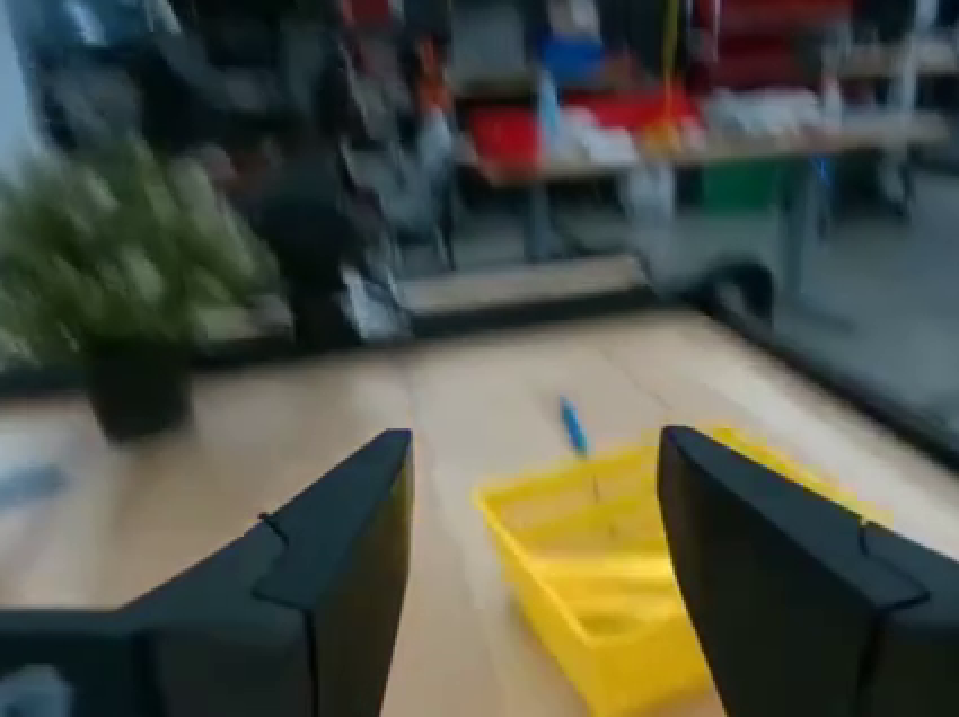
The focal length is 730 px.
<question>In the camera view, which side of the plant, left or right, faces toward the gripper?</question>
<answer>right</answer>
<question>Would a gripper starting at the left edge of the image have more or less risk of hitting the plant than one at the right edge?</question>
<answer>more</answer>
